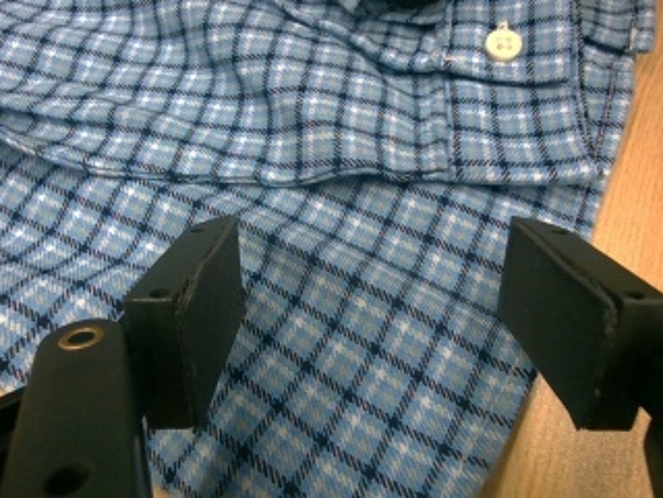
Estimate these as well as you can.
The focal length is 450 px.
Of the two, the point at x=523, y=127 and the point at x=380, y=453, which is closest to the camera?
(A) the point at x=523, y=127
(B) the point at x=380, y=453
(B)
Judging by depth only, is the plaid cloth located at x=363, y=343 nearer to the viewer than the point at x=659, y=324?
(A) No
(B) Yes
(A)
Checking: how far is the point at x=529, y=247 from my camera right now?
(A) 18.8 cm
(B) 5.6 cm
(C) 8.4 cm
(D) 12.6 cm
(C)
